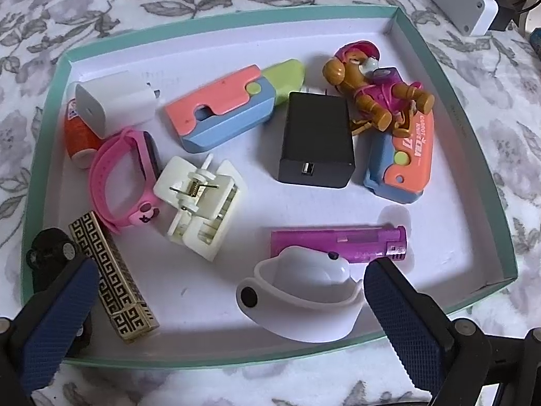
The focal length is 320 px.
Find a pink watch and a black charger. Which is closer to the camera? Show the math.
Pink watch: pixel (118, 177), depth ≈ 20.6 cm
Black charger: pixel (317, 139), depth ≈ 17.2 cm
Comparison: 17.2 < 20.6
Closer: black charger
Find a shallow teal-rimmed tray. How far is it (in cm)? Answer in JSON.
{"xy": [459, 136], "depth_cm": 17.9}
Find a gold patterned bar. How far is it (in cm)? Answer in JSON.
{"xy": [111, 284], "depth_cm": 16.1}
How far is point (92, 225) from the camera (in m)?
0.177
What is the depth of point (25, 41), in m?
0.300
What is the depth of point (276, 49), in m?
0.243
